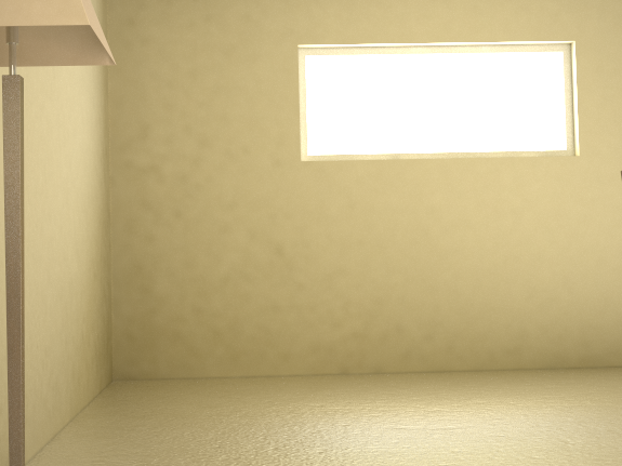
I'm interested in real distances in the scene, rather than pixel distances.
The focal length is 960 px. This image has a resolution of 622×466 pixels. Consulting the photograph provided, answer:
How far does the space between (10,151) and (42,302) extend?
1977mm

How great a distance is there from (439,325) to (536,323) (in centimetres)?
70

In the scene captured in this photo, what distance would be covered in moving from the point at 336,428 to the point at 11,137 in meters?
2.68

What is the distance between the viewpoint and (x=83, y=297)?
557 centimetres

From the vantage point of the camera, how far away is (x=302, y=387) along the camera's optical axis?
6.25 metres

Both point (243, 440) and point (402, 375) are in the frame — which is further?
point (402, 375)

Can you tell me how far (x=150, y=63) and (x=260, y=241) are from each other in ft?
4.93

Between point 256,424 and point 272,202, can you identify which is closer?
point 256,424

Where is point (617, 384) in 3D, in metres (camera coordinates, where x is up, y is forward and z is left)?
(-0.95, 6.15, -1.93)

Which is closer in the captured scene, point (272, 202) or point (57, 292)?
point (57, 292)

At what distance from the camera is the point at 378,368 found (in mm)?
6890

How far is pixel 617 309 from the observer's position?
277 inches

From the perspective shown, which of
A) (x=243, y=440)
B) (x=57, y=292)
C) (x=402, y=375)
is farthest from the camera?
(x=402, y=375)

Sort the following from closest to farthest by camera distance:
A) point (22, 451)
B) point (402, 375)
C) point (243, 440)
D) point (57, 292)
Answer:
point (22, 451), point (243, 440), point (57, 292), point (402, 375)

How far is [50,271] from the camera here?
4597 millimetres

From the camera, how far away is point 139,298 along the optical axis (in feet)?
22.2

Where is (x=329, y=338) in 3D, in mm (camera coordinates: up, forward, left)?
(-756, 6871, -129)

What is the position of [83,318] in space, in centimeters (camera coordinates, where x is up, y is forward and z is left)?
(-50, 555, 132)

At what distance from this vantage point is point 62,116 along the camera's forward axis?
16.3 ft

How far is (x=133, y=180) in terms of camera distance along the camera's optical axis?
268 inches

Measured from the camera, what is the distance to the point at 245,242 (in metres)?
6.84

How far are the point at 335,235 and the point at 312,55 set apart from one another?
133 centimetres

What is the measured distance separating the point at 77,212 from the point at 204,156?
1608mm
